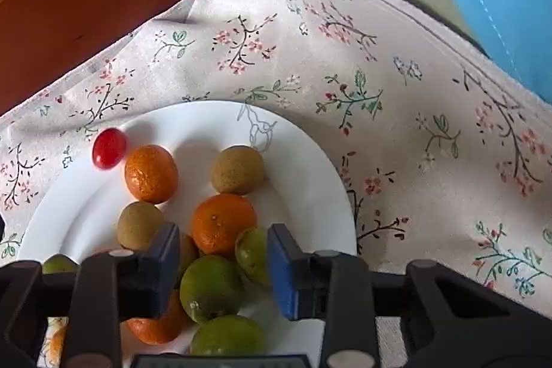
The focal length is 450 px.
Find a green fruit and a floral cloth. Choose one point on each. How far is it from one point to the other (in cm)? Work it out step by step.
Green fruit: at (211, 288), depth ≈ 19.1 cm
Floral cloth: at (435, 110), depth ≈ 19.3 cm
Offset across the image ≈ 13.3 cm
Depth offset = 19.3 - 19.1 = 0.2 cm
Total distance = sqrt(offset across the image^2 + depth offset^2) = sqrt(13.3^2 + 0.2^2) = 13.3 cm
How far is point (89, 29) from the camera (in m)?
0.348
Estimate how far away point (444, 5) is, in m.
0.148
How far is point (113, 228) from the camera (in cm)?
26.3
